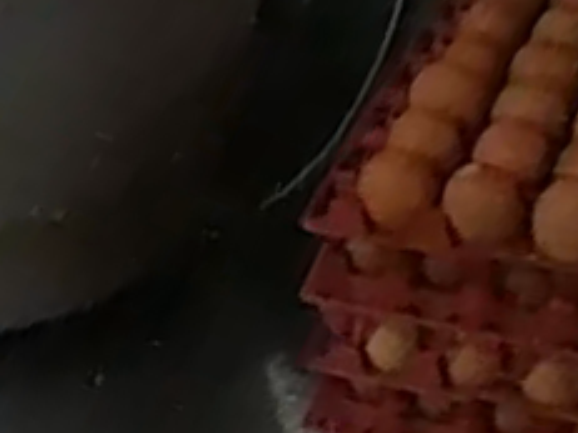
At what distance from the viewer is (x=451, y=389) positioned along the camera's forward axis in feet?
2.98

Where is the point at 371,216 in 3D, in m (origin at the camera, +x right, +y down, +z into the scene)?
(0.047, 0.000, 0.879)

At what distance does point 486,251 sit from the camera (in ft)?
2.75

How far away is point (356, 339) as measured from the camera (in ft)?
2.97

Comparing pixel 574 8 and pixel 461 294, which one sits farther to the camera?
pixel 574 8

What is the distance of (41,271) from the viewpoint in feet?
3.57

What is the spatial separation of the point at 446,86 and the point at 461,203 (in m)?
0.14

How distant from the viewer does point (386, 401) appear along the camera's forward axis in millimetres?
926

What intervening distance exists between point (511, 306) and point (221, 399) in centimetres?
35.3

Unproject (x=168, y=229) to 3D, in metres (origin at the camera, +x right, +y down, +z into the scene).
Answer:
(-0.085, 0.009, 1.088)

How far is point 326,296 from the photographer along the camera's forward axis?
0.90m

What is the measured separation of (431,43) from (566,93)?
0.12 meters

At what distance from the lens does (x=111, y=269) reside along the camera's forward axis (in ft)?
3.61

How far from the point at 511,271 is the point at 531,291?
20mm

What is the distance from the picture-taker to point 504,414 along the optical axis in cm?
90.7

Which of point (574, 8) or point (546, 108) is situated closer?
point (546, 108)

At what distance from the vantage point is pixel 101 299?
3.651 ft

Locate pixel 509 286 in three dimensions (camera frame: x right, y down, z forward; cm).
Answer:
(12.1, 3.9, 85.5)

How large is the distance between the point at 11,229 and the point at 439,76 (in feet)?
1.06

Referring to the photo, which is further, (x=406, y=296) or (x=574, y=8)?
(x=574, y=8)

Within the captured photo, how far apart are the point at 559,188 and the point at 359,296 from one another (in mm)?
137
